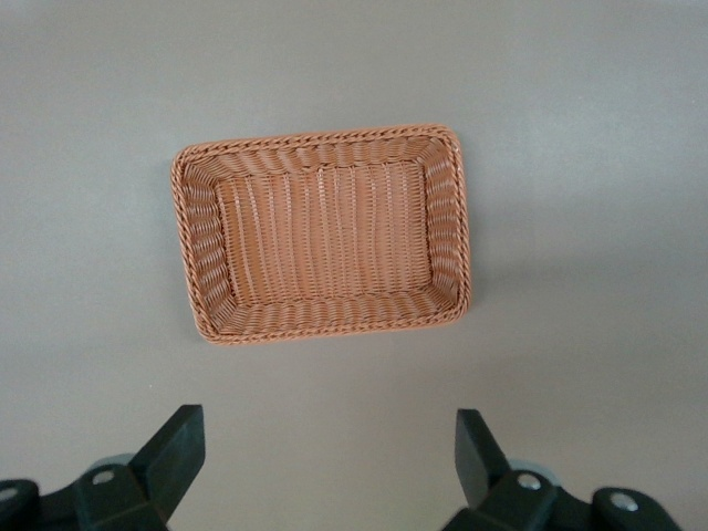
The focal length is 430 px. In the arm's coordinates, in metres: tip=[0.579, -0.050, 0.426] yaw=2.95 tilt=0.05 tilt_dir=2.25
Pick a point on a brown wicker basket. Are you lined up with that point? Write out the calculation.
Brown wicker basket: pixel (462, 238)
Going straight down, the gripper lands at: (339, 279)
Gap right in the picture ≈ 0.153 m
Gap up in the picture ≈ 0.056 m
Picture right, in the arm's axes = (cos(yaw), sin(yaw)) = (cos(2.95), sin(2.95)) = (-0.982, 0.190)
Picture up, in the arm's axes = (-sin(yaw), cos(yaw)) = (-0.190, -0.982)
Move = gap right × picture right + gap up × picture up = 0.153 × (-0.982, 0.190) + 0.056 × (-0.190, -0.982) = (-0.161, -0.026) m
Target = tip + move = (0.579, -0.050) + (-0.161, -0.026) = (0.418, -0.076) m
Length of the move = √((-0.161)² + (-0.026)²) = 0.163 m
Lined up (within 0.02 m)? 0.163 ≥ 0.02, so no
